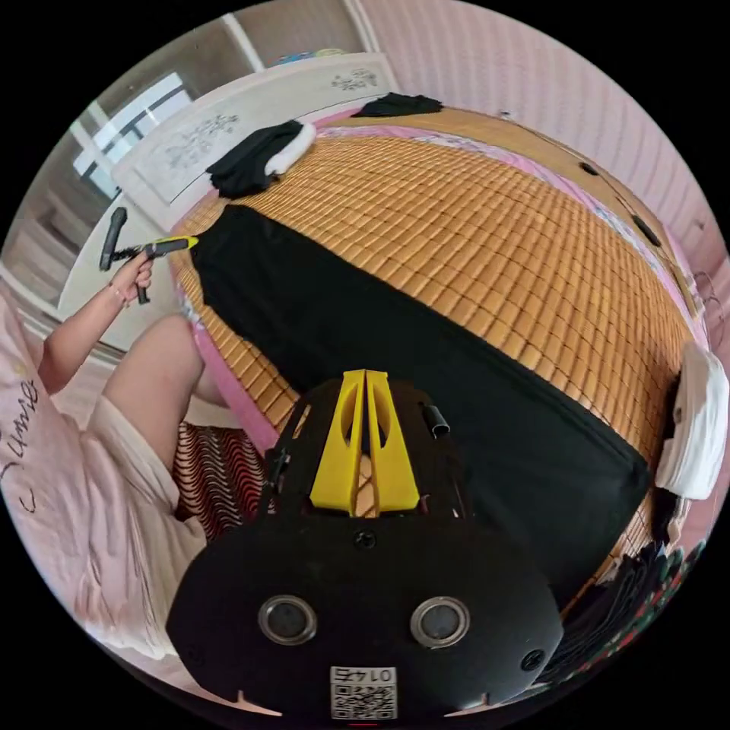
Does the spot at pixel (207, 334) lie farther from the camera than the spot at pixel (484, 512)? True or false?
true
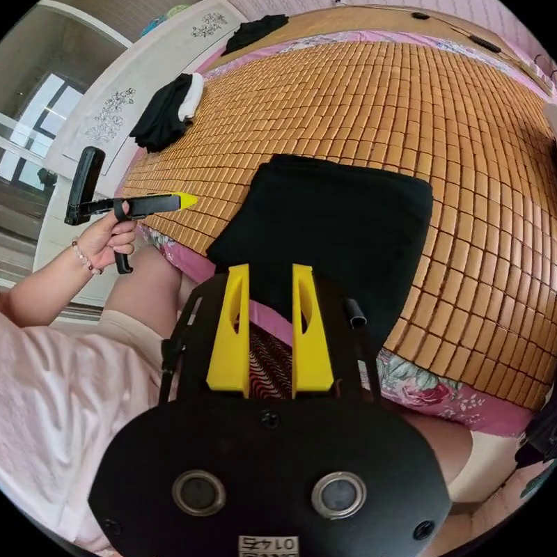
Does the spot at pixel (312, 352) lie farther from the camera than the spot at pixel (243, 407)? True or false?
true
